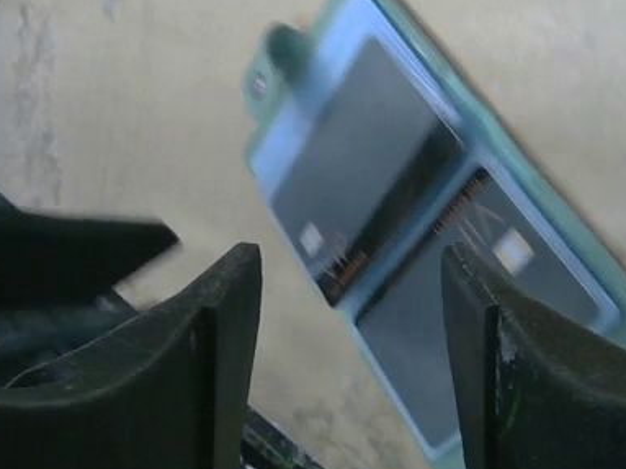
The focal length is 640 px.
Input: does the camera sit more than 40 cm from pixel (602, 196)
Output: No.
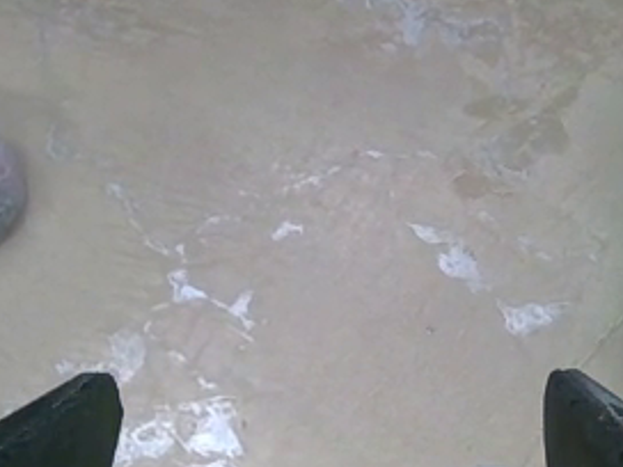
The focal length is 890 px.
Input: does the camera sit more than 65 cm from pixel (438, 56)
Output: No.
